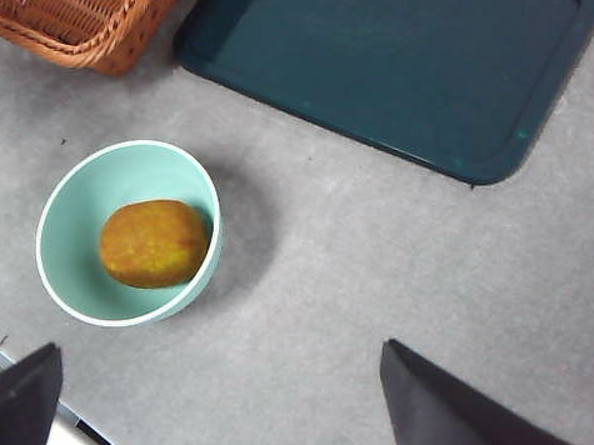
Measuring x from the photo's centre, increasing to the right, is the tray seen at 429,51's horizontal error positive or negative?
positive
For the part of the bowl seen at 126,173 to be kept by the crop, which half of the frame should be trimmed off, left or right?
right
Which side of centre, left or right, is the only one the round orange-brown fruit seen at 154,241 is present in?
left
